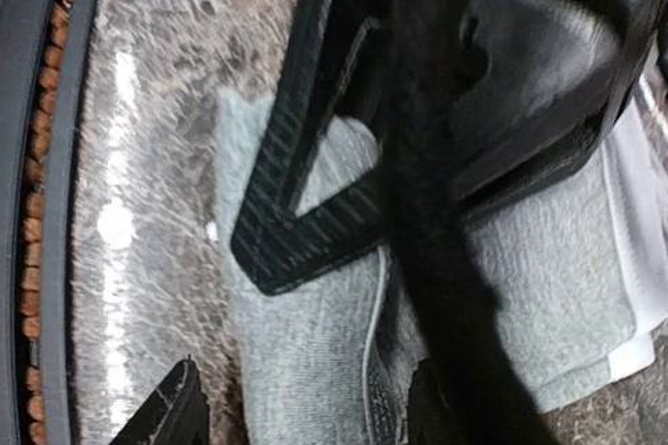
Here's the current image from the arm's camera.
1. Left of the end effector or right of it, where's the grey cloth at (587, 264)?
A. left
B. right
B.
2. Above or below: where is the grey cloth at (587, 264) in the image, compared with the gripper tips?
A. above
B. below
A.
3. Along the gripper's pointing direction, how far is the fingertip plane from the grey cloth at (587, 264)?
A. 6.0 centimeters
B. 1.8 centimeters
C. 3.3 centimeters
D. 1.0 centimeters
C.
